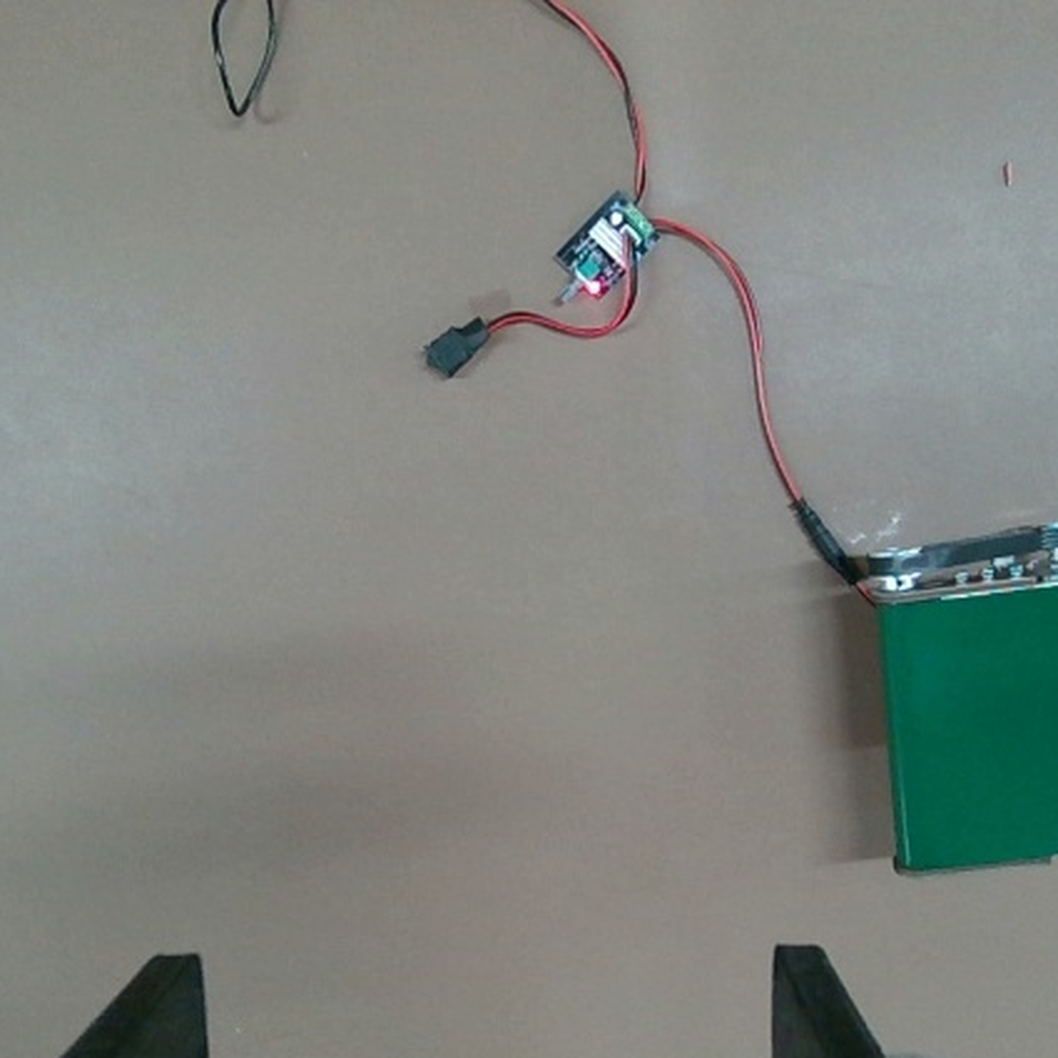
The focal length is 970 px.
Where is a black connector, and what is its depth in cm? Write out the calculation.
Pixel: (456, 347)
Edges: (433, 368), (482, 319)
Size in pixels = sqrt((482 - 433)**2 + (368 - 319)**2) = 69 px
Physical size ~ 4.0 cm
Distance = focal length * physical size / size in pixels = 970 * 4.0 / 69 = 56.2 cm
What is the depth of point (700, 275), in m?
0.547
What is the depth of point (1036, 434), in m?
0.553
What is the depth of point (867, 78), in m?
0.527
